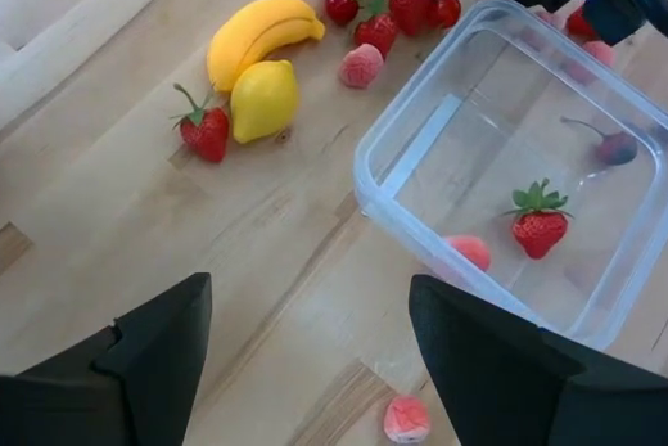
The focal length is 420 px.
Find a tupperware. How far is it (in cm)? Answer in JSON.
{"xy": [472, 135], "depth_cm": 31.4}
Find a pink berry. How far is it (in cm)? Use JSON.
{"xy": [364, 61], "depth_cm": 29.3}
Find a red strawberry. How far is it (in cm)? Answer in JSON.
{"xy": [203, 124], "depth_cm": 26.6}
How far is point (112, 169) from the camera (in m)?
0.28
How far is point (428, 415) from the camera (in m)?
0.26
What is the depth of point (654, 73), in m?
0.35
